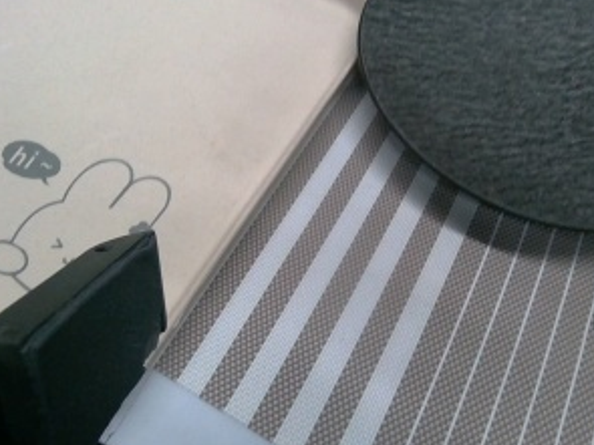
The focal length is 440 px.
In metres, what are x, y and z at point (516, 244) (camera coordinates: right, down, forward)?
(0.105, 0.011, 0.201)

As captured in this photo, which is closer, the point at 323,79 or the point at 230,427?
the point at 230,427

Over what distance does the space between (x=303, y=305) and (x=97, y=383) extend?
0.414 feet

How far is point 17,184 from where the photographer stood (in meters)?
0.222

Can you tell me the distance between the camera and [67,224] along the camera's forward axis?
0.212m

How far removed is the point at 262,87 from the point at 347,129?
0.053m

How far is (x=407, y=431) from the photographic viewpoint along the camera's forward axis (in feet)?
0.557

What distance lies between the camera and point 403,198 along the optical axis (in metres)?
0.214

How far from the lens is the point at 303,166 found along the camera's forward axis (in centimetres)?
22.4

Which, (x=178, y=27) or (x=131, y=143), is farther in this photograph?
(x=178, y=27)

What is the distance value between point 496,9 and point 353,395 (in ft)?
0.762

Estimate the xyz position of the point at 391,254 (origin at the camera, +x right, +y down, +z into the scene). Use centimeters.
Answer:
(4.5, 1.5, 20.2)

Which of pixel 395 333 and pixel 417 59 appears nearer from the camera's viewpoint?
pixel 395 333

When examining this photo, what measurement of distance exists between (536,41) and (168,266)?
0.236m

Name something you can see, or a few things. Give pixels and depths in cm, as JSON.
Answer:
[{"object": "plate", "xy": [562, 89], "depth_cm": 22.6}, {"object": "mat", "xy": [385, 311], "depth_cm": 19.1}]

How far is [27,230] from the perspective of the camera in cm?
21.1

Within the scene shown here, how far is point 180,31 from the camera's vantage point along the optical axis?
0.264m

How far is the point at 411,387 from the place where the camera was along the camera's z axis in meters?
0.177
